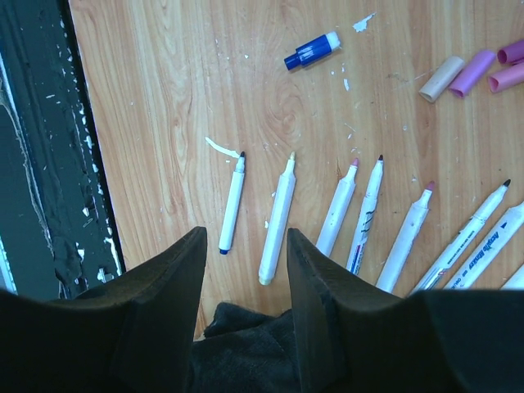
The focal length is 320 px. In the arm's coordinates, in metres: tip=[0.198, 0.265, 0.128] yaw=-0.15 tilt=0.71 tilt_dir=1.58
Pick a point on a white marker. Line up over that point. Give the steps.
White marker: pixel (286, 182)
Going straight down, the gripper lands at: (270, 194)
Gap right in the image ≈ 0.014 m
Gap up in the image ≈ 0.011 m
Image right, in the arm's axes = (cos(yaw), sin(yaw)) = (cos(-0.15), sin(-0.15)) = (0.989, -0.149)
Image up, in the arm's axes = (-sin(yaw), cos(yaw)) = (0.149, 0.989)
Move = gap right * image right + gap up * image up = 0.014 * (0.989, -0.149) + 0.011 * (0.149, 0.989) = (0.015, 0.009) m
Goal = tip + move = (0.198, 0.265) + (0.015, 0.009) = (0.213, 0.274) m
Distance to move = sqrt(0.015^2 + 0.009^2) = 0.017 m
Already lined up (within 0.02 m)? 0.017 < 0.02, so yes
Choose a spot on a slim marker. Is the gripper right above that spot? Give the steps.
Slim marker: pixel (237, 182)
Going straight down, the gripper lands at: (270, 194)
Gap right in the image ≈ -0.026 m
Gap up in the image ≈ 0.010 m
Image right, in the arm's axes = (cos(yaw), sin(yaw)) = (cos(-0.15), sin(-0.15)) = (0.989, -0.149)
Image up, in the arm's axes = (-sin(yaw), cos(yaw)) = (0.149, 0.989)
Move = gap right * image right + gap up * image up = -0.026 * (0.989, -0.149) + 0.010 * (0.149, 0.989) = (-0.024, 0.014) m
Goal = tip + move = (0.198, 0.265) + (-0.024, 0.014) = (0.174, 0.279) m
Distance to move = sqrt((-0.024)^2 + 0.014^2) = 0.028 m
Lined up (within 0.02 m)? 0.028 >= 0.02, so no
